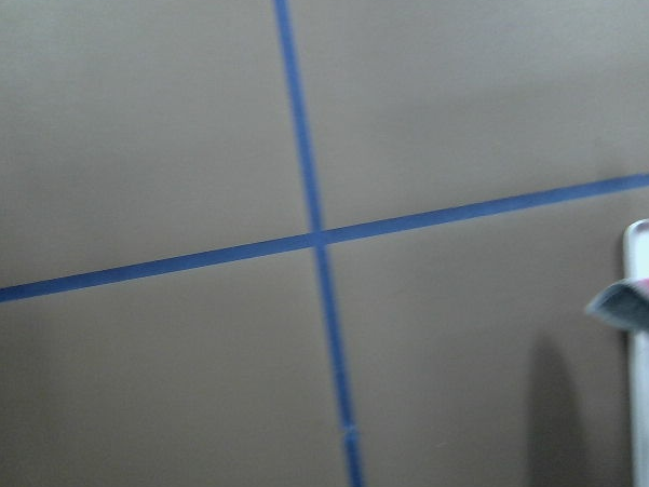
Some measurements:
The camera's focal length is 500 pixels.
### I want to know how far pixel column 374, row 308 is from the camera.
It's 34.6 cm away.

### Report the point-to-point distance between pixel column 325, row 409 and pixel column 299, row 13.
Roughly 27.6 cm.

### Say the depth of pixel column 262, row 18.
35.4 cm from the camera.

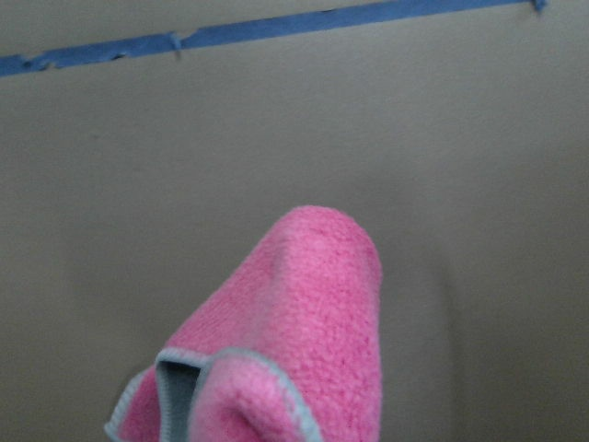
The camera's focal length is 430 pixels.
### I want to know how far pixel column 239, row 64 is from the camera.
It's 21.7 cm away.

### Report the point-to-point distance between pixel column 268, row 64 and pixel column 269, row 282.
Roughly 12.2 cm.

### Say the depth of pixel column 328, row 228.
16.3 cm from the camera.

